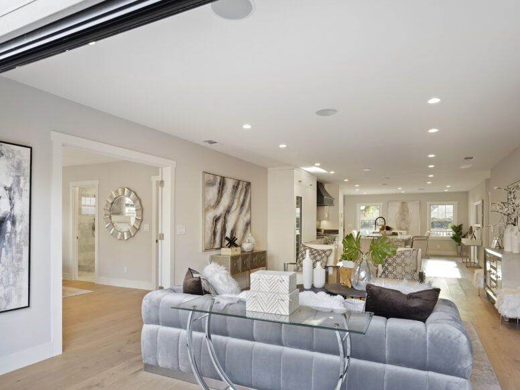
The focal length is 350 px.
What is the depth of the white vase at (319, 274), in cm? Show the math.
Edge pixels: (319, 261), (319, 288)
Real span: about 26.8 cm
Apparent span = 288 - 261 = 27 px
Depth = focal length * real span / apparent span = 350 * 26.8 / 27 = 347.4 cm
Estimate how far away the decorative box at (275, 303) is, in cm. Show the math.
Edge pixels: (245, 303), (298, 302)
Real span: about 30.2 cm
Apparent span = sqrt((298 - 245)^2 + (303 - 302)^2) = 53 px
Depth = focal length * real span / apparent span = 350 * 30.2 / 53 = 199.4 cm
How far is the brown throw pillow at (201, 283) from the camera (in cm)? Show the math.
Edge pixels: (182, 291), (216, 291)
Real span: about 28.4 cm
Apparent span = 216 - 182 = 34 px
Depth = focal length * real span / apparent span = 350 * 28.4 / 34 = 292.4 cm
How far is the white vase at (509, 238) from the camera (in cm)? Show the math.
Edge pixels: (509, 224), (507, 252)
Real span: about 38.1 cm
Apparent span = sqrt((509 - 507)^2 + (252 - 224)^2) = 28 px
Depth = focal length * real span / apparent span = 350 * 38.1 / 28 = 476.2 cm
